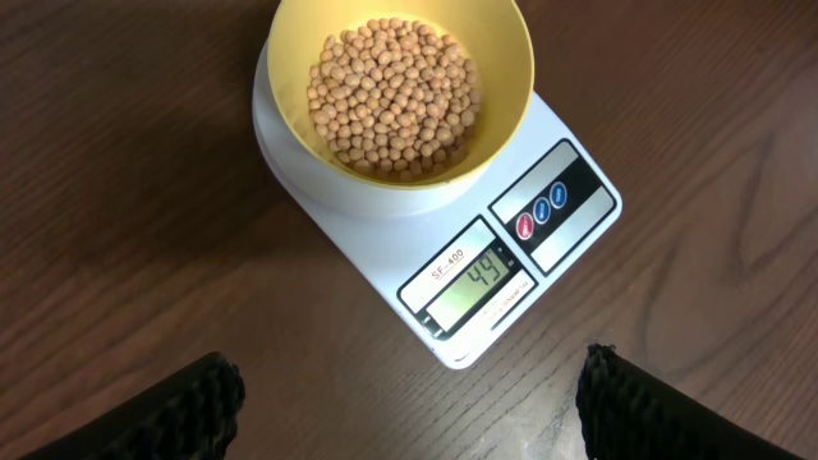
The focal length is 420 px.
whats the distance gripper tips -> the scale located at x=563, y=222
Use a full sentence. The scale located at x=563, y=222 lies roughly 18.6 cm from the fingertips.
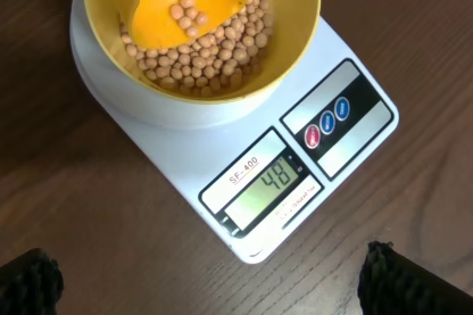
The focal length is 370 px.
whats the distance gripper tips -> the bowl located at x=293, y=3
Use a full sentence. The bowl located at x=293, y=3 lies roughly 16.4 cm from the fingertips.
